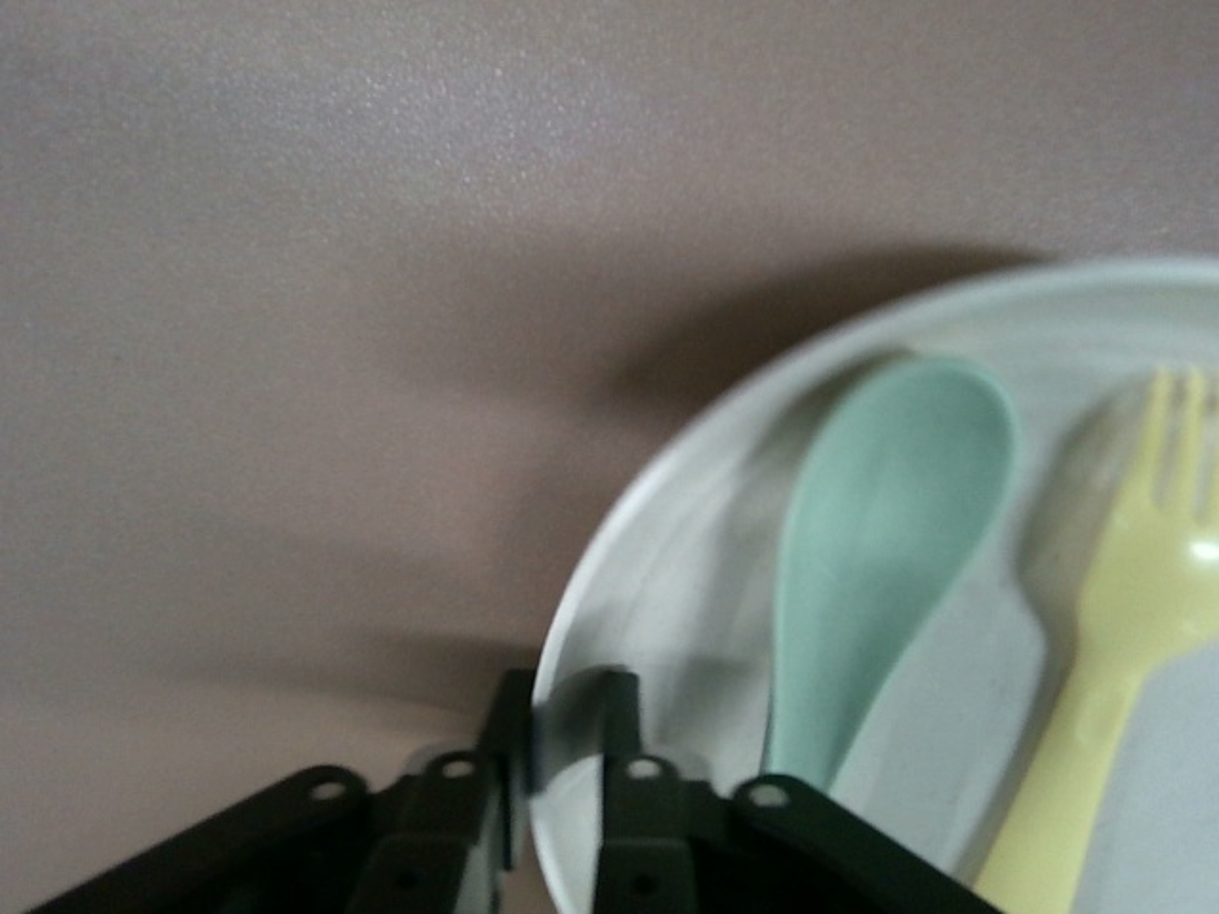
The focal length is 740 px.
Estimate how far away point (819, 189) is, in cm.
13.3
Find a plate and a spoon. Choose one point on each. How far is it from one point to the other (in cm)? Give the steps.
Plate: at (667, 600), depth ≈ 15.7 cm
Spoon: at (903, 476), depth ≈ 14.5 cm
Offset in the image plane ≈ 5.3 cm
Depth offset = 15.7 - 14.5 = 1.2 cm
Distance = sqrt(offset in the image plane^2 + depth offset^2) = sqrt(5.3^2 + 1.2^2) = 5.4 cm
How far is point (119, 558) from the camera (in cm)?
16.1
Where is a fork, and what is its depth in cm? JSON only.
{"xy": [1149, 591], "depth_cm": 14.9}
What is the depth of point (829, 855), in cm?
9.7
